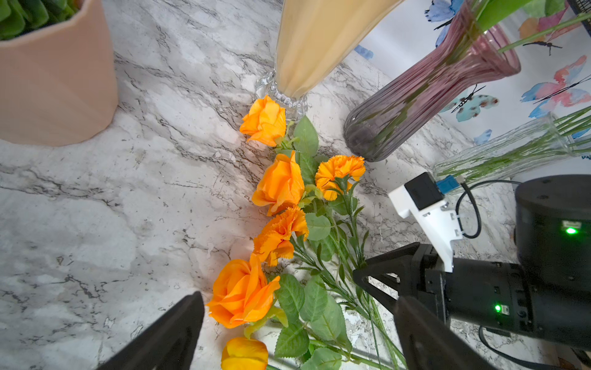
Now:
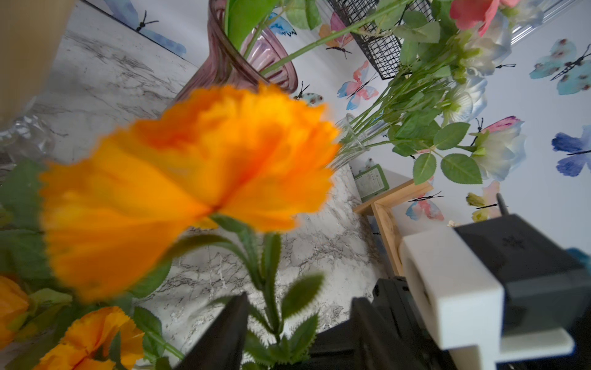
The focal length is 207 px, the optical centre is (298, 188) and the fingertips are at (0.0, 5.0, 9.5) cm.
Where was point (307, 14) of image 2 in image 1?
[547, 2]
